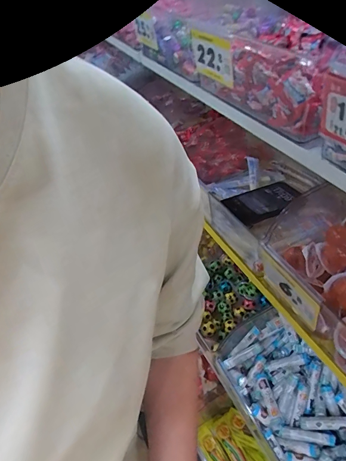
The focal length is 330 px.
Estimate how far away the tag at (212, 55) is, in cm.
46.9
